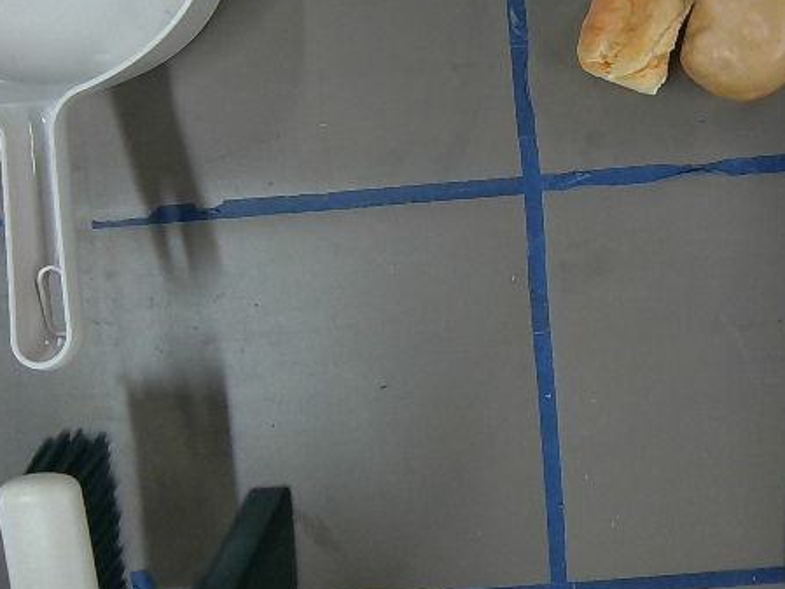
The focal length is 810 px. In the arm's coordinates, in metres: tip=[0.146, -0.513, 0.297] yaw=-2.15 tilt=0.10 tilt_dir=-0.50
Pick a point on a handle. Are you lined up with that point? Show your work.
Handle: pixel (34, 147)
Where the gripper would land: (502, 303)
Offset right in the picture ≈ -0.225 m
Offset up in the picture ≈ 0.090 m
Picture right, in the arm's axes = (cos(yaw), sin(yaw)) = (cos(-2.15), sin(-2.15)) = (-0.547, -0.837)
Picture up, in the arm's axes = (-sin(yaw), cos(yaw)) = (0.837, -0.547)
Move = offset right × picture right + offset up × picture up = -0.225 × (-0.547, -0.837) + 0.090 × (0.837, -0.547) = (0.198, 0.139) m
Goal = tip + move = (0.146, -0.513) + (0.198, 0.139) = (0.344, -0.374) m
Distance to move = √(0.198² + 0.139²) = 0.242 m
Lined up (within 0.02 m)? 0.242 ≥ 0.02, so no
